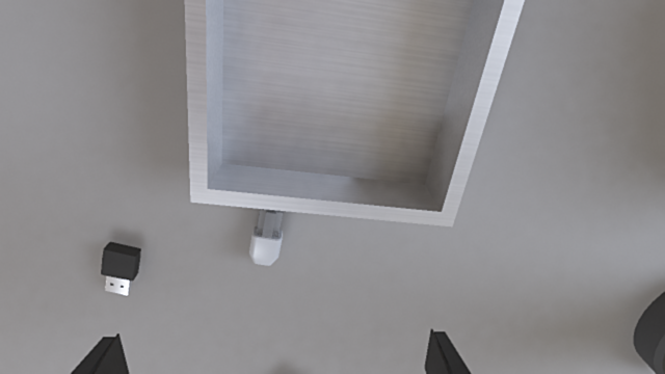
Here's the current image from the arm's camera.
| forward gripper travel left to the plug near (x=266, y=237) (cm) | 7.2 |
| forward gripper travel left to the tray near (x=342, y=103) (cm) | 7.8 |
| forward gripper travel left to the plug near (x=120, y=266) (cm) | 7.7 |
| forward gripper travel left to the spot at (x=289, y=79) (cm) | 7.7 |
